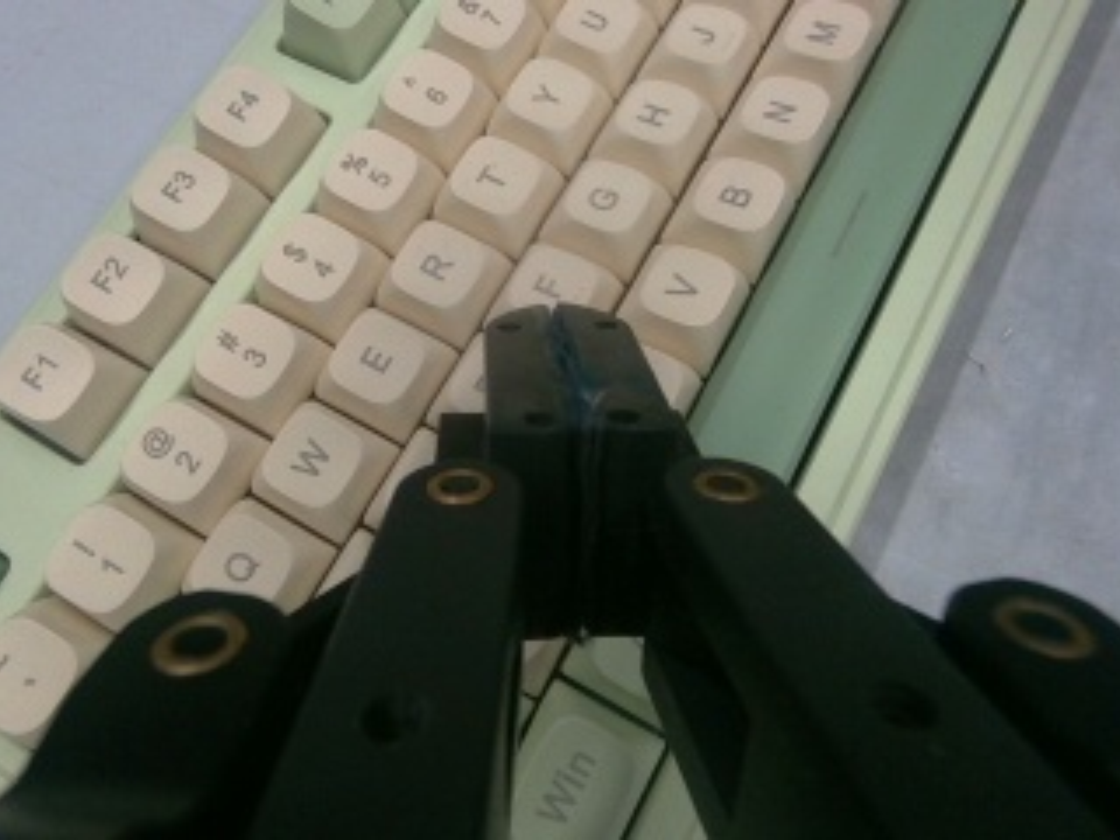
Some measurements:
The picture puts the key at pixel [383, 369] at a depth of 0.121 m.
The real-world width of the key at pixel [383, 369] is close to 0.016 m.
